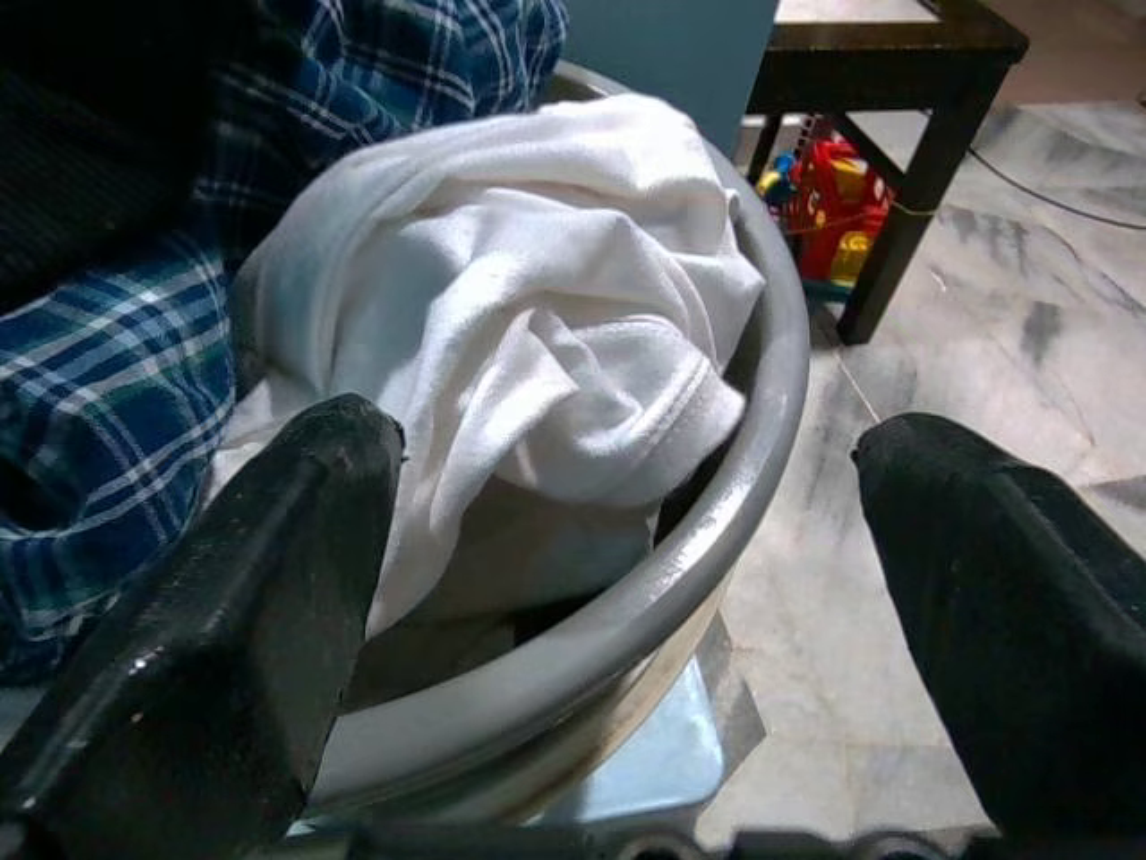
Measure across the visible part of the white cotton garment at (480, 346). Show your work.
True size ≈ 8.2 cm
Endpoints: (387, 144), (551, 498)
Apparent size = √((551 − 387)² + (498 − 144)²) = 390 px
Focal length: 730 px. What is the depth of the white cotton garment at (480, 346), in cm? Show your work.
Distance from the camera = focal length × true size / apparent size = 730 × 8.2 / 390 = 15.3 cm
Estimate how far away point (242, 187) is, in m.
0.159
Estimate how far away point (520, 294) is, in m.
0.139
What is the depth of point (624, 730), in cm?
18.8
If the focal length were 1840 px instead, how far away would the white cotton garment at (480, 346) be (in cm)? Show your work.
Distance from the camera = focal length × true size / apparent size = 1840 × 8.2 / 390 = 38.7 cm
